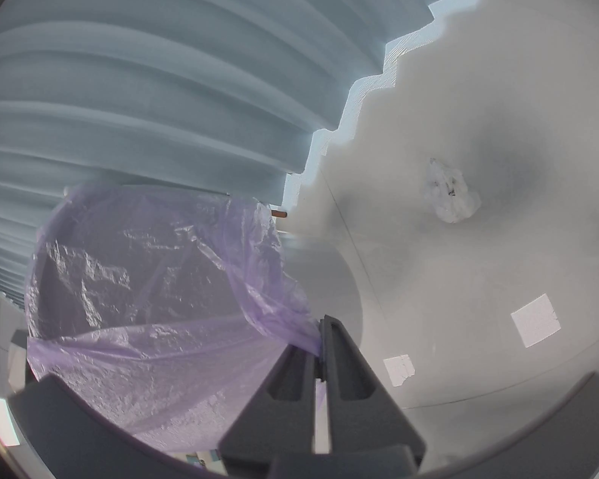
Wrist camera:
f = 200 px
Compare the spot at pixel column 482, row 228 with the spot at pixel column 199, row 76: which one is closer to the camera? The spot at pixel column 482, row 228
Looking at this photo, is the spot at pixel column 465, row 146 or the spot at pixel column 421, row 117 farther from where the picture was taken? The spot at pixel column 421, row 117
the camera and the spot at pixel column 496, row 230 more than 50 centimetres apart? No
